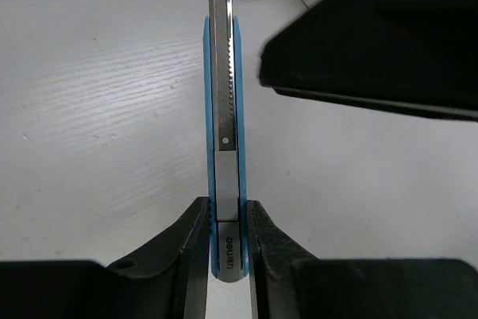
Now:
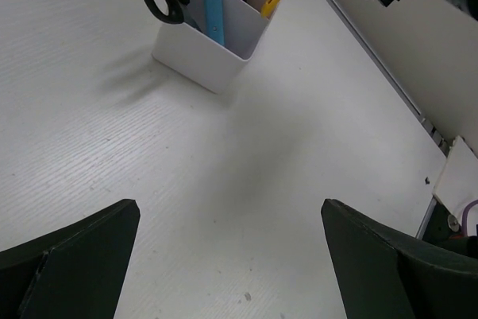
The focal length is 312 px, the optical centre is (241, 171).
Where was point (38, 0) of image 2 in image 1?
out of view
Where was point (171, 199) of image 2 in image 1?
[251, 131]
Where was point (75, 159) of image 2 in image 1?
[163, 47]
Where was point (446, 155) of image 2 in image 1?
out of view
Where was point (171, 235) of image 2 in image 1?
hidden
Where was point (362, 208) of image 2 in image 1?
[438, 218]
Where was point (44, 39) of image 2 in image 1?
out of view
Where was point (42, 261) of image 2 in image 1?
on the gripper
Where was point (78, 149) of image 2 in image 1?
[169, 38]
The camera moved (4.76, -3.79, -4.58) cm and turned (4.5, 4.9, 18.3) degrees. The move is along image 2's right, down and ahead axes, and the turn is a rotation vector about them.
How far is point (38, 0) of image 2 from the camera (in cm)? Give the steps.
Match in image 1: out of view, so can't triangulate
Estimated depth ≈ 30.4 cm
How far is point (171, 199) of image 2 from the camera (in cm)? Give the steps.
Match in image 1: (251, 131)
Lens distortion: small
With the camera's turn undone = (251, 131) rotated by (-4.5, -4.9, -18.3) degrees = (216, 158)
Parallax in x = 216 - 171 = 45 px
Pixels from centre = 216 - 241 = -25 px
Depth = (focal length · move right - pixels from centre · move ahead) / parallax = (312 · 4.76 - (-25) · (-4.58)) / 45 = (1485.12 - 114.5) / 45 = 1370.62 / 45 = 30.5 cm
